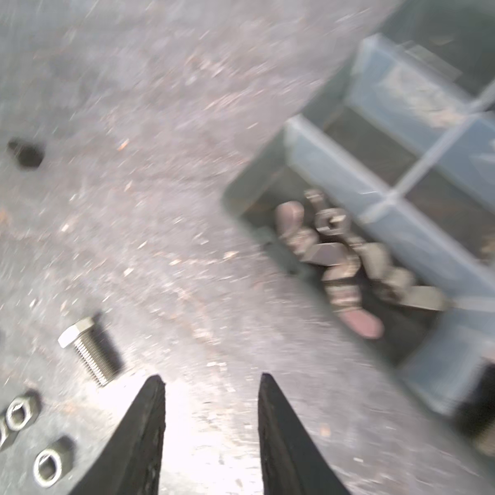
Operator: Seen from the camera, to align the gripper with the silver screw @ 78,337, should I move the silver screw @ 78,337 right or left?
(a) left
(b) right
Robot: b
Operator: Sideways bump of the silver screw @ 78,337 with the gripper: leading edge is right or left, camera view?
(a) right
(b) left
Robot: b
